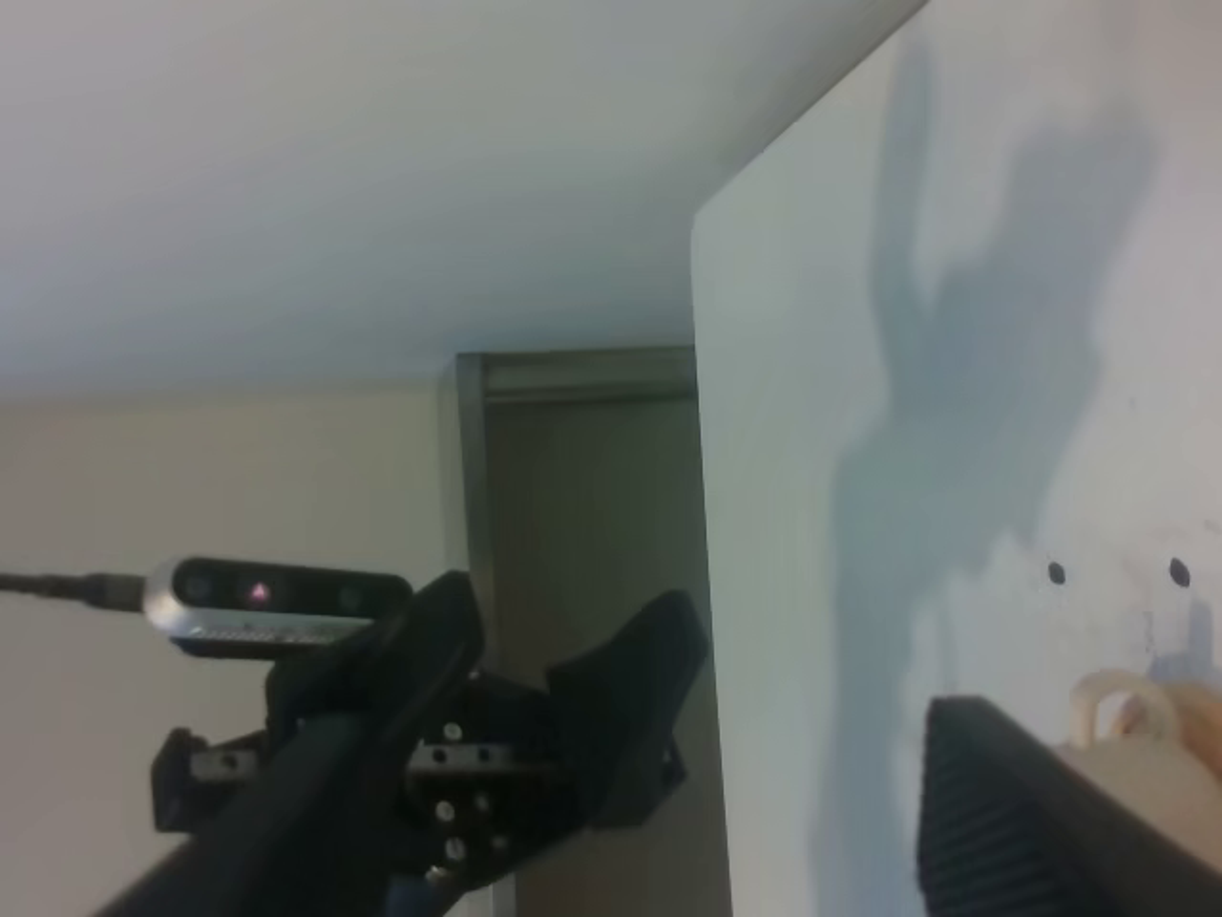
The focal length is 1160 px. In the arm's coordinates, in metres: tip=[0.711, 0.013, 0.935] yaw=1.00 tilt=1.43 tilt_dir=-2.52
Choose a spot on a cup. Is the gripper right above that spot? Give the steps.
Cup: pixel (1117, 711)
Where the gripper would land: right of the image
Offset right in the image ≈ -0.150 m
Offset up in the image ≈ -0.037 m
Image right, in the arm's axes = (cos(yaw), sin(yaw)) = (cos(1.00), sin(1.00)) = (0.540, 0.841)
Image up, in the arm's axes = (-sin(yaw), cos(yaw)) = (-0.841, 0.540)
Move = offset right * image right + offset up * image up = -0.150 * (0.540, 0.841) + (-0.037) * (-0.841, 0.540) = (-0.050, -0.146) m
Goal = tip + move = (0.711, 0.013) + (-0.050, -0.146) = (0.661, -0.133) m
Length of the move = sqrt((-0.050)^2 + (-0.146)^2) = 0.154 m
Lined up (within 0.02 m)? 0.154 >= 0.02, so no
